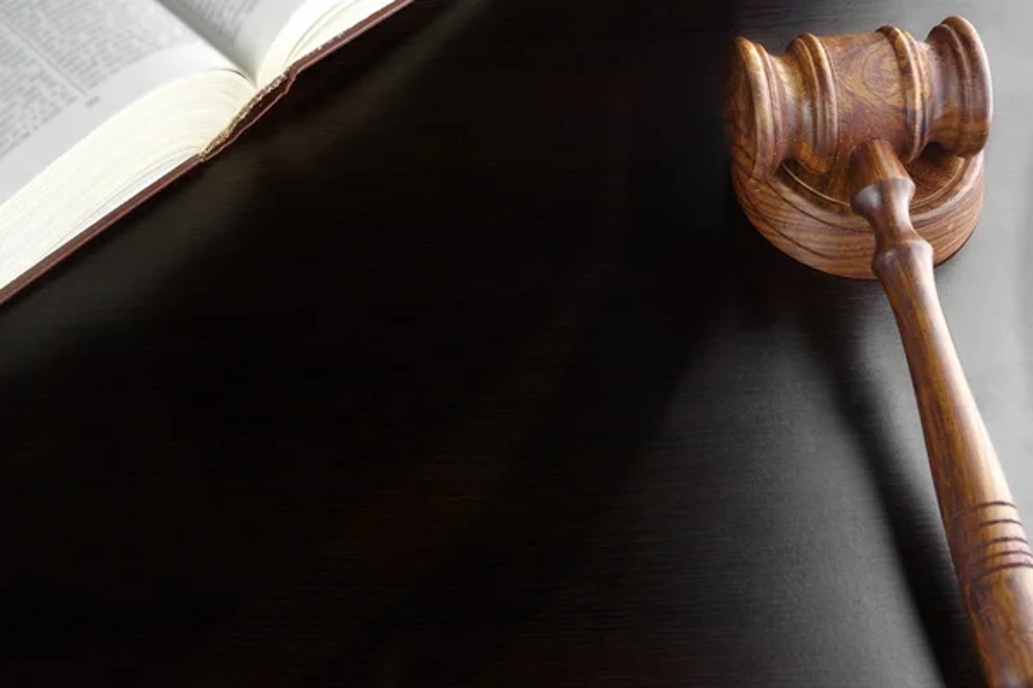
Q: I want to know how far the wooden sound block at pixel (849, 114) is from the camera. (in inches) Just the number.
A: 27.0
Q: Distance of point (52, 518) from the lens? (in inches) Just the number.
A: 26.7
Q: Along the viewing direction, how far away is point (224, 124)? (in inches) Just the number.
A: 30.6
